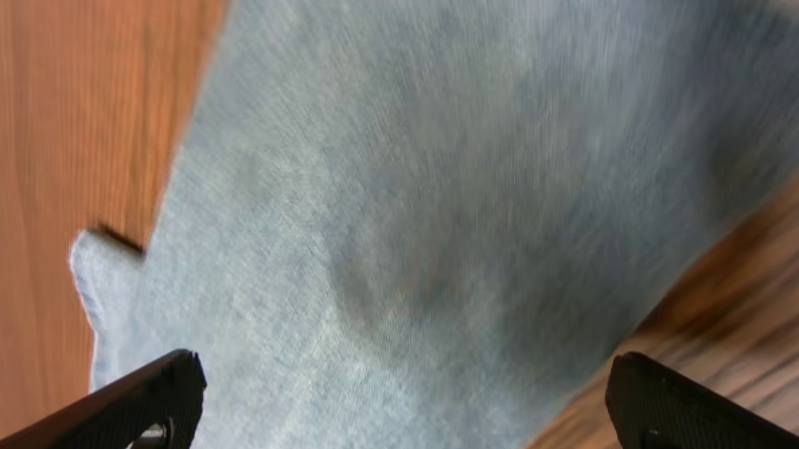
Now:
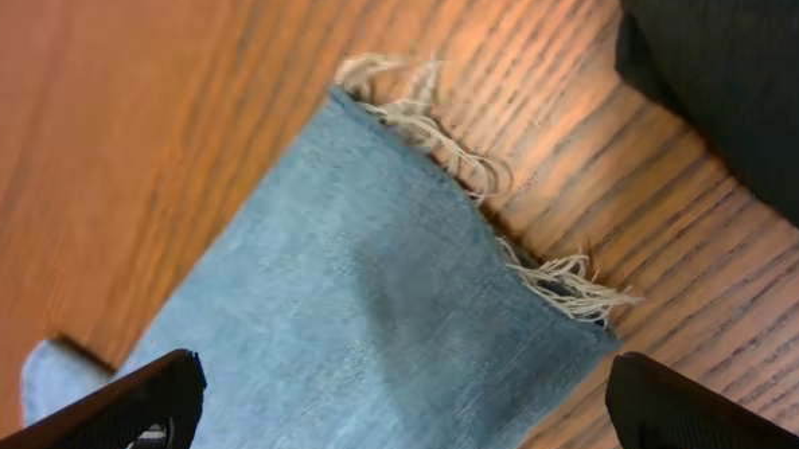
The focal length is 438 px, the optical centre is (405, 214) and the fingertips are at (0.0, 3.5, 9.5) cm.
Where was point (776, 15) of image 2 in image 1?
out of view
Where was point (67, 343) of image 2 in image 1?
[106, 232]
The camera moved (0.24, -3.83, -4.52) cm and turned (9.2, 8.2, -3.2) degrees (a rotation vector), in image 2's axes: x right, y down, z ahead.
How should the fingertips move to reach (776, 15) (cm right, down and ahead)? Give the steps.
Same point in image 1: out of view, so can't triangulate
Estimated depth ≈ 9.6 cm
Right of the camera = (x − centre x) × depth ÷ focal length = (776 − 405) × 9.6 ÷ 438 = 8.1 cm
Down from the camera = (y − centre y) × depth ÷ focal length = (15 − 214) × 9.6 ÷ 438 = -4.4 cm
Offset = (right, down, depth) − fingertips = (8.1, -4.4, 9.6) − (0.0, 3.5, 9.5) = (8.1, -7.9, 0.1) cm
Would the fingertips close on that exact spot? no
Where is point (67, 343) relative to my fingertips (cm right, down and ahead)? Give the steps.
Same point in image 1: (106, 232)
Lens distortion: small
With the camera's turn undone = (106, 232) rotated by (-9.2, -8.2, 3.2) degrees = (-6, 289)
Parallax in x = -6 − 67 = -73 px
Pixels from centre = -6 − 405 = -411 px
Depth = (focal length × move right − pixels from centre × move ahead) ÷ parallax = (438 × 0.24 − (-411) × (-4.52)) ÷ (-73) = (105.12 − 1857.72) ÷ (-73) = -1752.6 ÷ (-73) = 24.0 cm
Right of the camera ≈ -18.7 cm
Down from the camera ≈ 7.2 cm
Offset = (right, down, depth) − fingertips = (-18.7, 7.2, 24.0) − (0.0, 3.5, 9.5) = (-18.7, 3.7, 14.5) cm
Would the fingertips close on that exact spot? no
